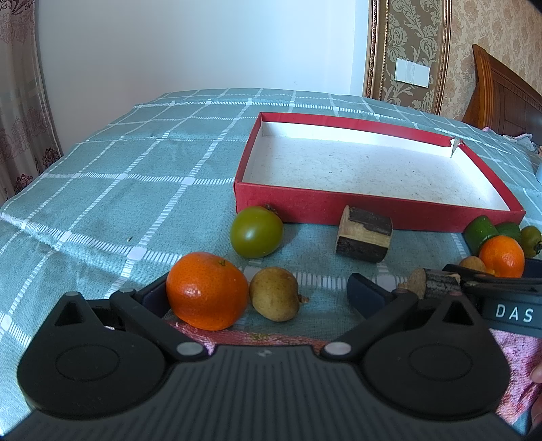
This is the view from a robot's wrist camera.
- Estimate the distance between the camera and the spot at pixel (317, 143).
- Looks like 0.314 m.
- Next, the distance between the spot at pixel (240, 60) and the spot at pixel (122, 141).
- Looks like 0.577 m.
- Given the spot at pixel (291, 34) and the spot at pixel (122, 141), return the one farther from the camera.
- The spot at pixel (291, 34), it's more distant.
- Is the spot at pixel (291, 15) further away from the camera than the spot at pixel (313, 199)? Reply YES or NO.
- YES
